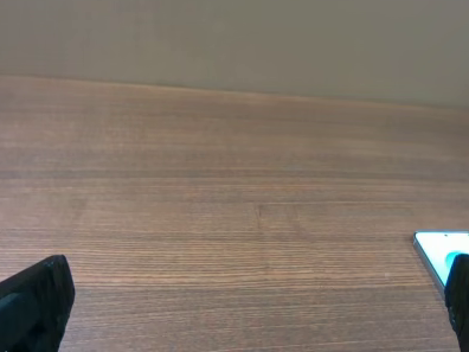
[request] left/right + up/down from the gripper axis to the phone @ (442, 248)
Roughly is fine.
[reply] right 17 cm, down 18 cm
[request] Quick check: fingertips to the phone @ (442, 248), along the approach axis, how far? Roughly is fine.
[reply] 21 cm
